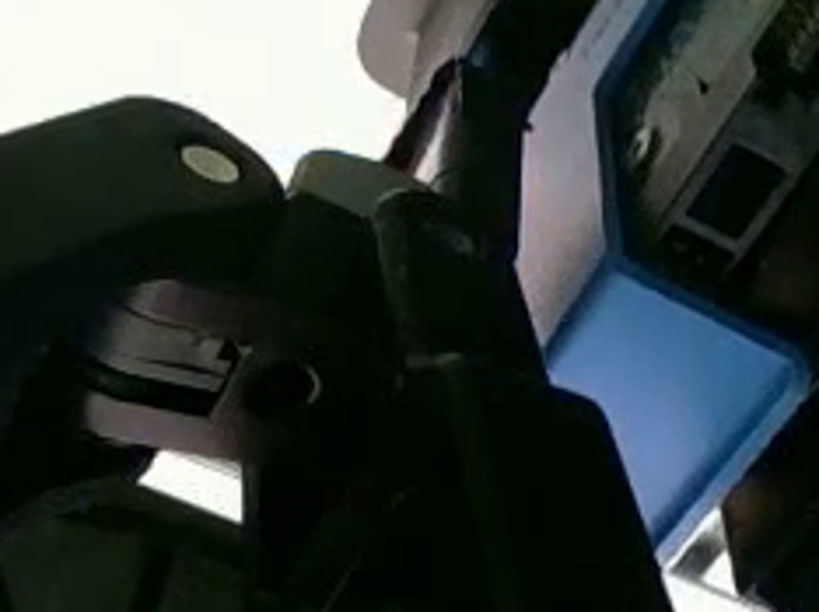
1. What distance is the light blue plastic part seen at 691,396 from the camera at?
4.8 inches
